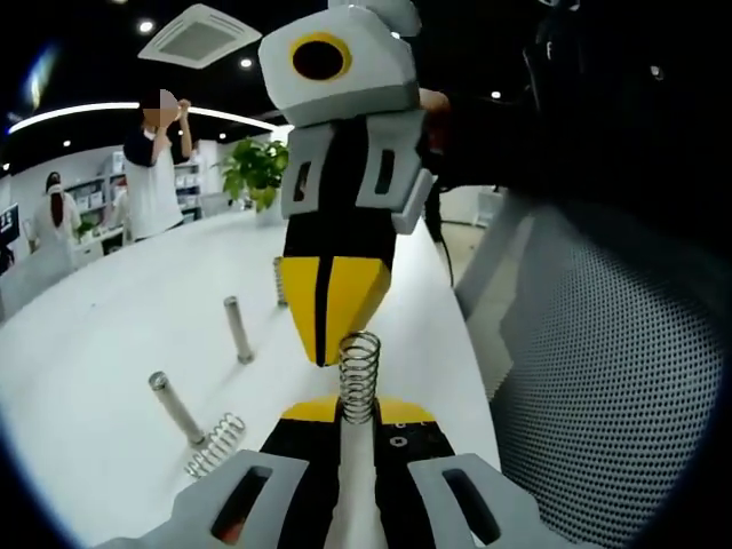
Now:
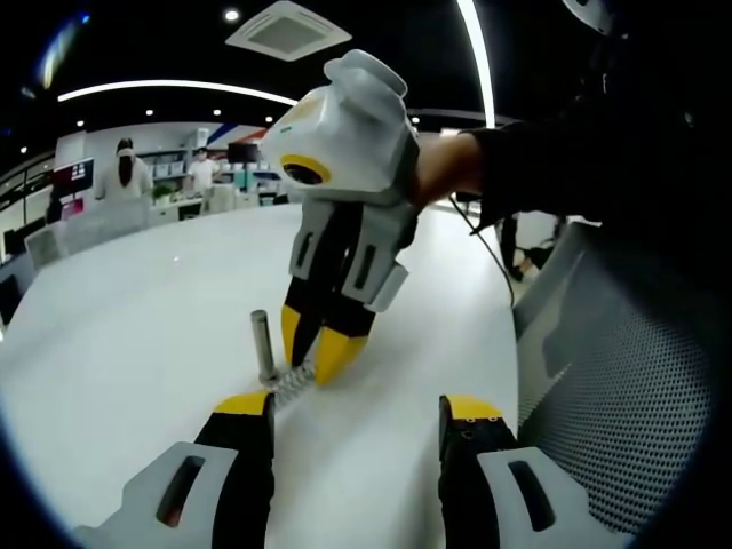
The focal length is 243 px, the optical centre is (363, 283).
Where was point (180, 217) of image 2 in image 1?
[104, 252]
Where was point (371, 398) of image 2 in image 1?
hidden
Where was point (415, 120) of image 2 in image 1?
hidden
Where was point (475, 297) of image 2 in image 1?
[410, 284]
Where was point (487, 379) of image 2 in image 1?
[445, 378]
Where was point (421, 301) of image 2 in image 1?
hidden
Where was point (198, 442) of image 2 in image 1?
on the gripper
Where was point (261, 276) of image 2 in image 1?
[176, 306]
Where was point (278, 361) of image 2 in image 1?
[204, 412]
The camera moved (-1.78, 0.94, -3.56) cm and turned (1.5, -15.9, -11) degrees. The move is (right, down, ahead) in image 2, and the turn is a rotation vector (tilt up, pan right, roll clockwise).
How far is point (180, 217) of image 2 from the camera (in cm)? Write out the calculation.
In image 1: (104, 252)
Lens distortion: too large to triangulate
Depth ≈ 230.5 cm
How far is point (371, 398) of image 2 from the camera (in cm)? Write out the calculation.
In image 1: hidden, so can't triangulate
Depth ≈ 16.3 cm
